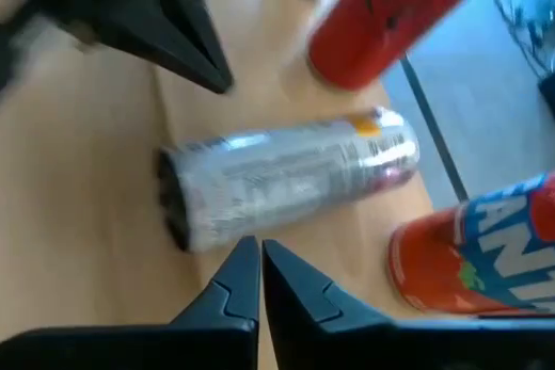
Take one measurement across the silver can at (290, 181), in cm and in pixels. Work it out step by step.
True span ≈ 4.9 cm
Endpoints: (280, 128), (298, 217)
Span in the image = √((298 − 280)² + (217 − 128)²) = 91 px
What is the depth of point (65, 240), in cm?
22.2
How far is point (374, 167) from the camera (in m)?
0.20
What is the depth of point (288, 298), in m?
0.07
